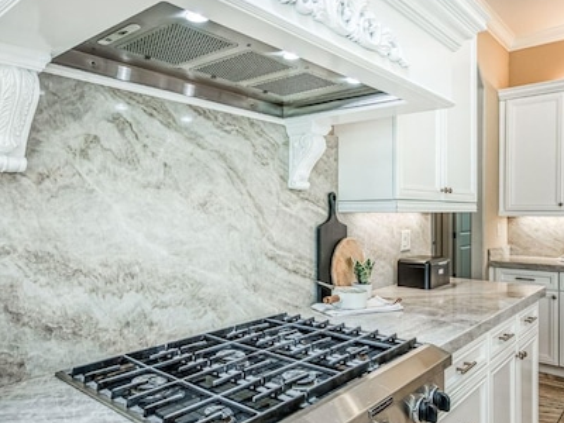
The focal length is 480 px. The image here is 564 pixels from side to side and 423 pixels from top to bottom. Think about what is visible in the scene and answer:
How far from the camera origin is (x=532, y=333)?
8.08 feet

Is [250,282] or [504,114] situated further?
[504,114]

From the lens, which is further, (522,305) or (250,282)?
(522,305)

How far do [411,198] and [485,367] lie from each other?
76 cm

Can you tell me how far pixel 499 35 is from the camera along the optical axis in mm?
4297

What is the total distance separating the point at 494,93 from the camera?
4.28 m

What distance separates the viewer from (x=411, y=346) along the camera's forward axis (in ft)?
4.83

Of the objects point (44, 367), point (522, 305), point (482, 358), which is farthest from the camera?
point (522, 305)

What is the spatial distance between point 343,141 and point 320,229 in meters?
0.44

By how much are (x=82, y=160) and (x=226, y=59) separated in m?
0.47

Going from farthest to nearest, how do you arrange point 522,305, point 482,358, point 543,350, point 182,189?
point 543,350, point 522,305, point 482,358, point 182,189

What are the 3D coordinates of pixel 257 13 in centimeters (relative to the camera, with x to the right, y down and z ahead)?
(-5, -40, 99)

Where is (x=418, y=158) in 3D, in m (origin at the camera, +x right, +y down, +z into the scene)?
(0.62, -0.24, 2.26)

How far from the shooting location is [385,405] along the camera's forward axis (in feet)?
3.77

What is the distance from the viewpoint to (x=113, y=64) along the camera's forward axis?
129 centimetres

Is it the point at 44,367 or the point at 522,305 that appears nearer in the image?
the point at 44,367

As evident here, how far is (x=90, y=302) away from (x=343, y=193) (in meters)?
1.33

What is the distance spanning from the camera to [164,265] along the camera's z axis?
145 centimetres

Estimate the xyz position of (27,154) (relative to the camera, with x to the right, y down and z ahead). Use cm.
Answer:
(-63, -14, 113)

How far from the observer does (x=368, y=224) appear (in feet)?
8.28

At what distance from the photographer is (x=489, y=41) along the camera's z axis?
13.7ft

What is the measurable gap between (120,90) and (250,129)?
564 millimetres

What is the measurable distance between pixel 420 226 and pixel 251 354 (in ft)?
6.64
